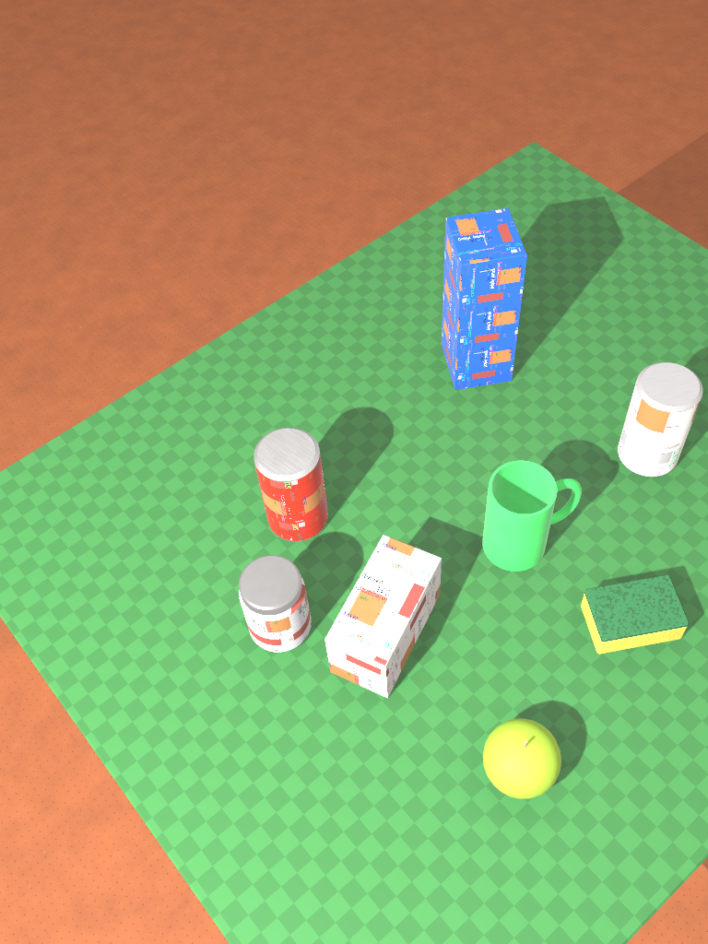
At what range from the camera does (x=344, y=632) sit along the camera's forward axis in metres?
0.910

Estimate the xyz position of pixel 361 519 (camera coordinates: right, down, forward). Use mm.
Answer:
(9, 52, 1071)

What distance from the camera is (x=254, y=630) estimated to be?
95.3 cm

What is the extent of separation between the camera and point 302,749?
0.927 meters

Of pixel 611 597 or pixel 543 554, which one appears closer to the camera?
pixel 611 597

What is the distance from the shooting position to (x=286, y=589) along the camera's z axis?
919mm

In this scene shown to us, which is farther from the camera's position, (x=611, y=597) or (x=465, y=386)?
(x=465, y=386)

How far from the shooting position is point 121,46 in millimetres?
3313

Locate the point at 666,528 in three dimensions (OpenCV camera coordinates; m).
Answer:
(0.331, 0.060, 1.045)

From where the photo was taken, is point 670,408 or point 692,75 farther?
point 692,75

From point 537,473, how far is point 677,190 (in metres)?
2.078

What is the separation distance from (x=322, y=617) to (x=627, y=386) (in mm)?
459

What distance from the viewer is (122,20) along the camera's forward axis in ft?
11.170

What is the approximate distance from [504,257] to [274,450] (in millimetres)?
307

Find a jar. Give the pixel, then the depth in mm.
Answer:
[275, 603], 912 mm

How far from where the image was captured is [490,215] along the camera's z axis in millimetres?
1045

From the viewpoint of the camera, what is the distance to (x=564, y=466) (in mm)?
1097

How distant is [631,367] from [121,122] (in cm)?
237.6
